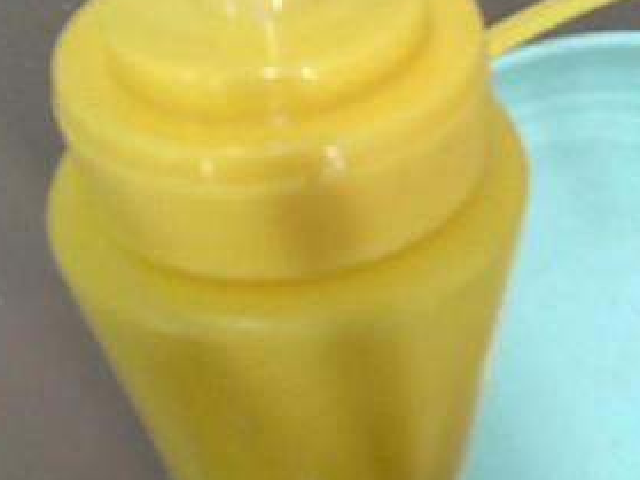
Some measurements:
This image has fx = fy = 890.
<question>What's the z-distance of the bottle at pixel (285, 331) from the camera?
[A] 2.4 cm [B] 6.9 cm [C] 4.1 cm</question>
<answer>[B] 6.9 cm</answer>
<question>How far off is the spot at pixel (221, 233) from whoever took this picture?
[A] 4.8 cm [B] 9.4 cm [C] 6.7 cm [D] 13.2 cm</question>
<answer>[C] 6.7 cm</answer>
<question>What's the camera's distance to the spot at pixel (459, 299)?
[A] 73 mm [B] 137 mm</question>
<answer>[A] 73 mm</answer>
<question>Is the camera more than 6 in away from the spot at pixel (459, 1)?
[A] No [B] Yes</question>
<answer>[A] No</answer>
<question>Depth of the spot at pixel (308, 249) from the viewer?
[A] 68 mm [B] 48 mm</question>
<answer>[A] 68 mm</answer>
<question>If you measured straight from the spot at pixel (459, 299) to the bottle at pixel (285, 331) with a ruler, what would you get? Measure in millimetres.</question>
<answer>15 mm</answer>
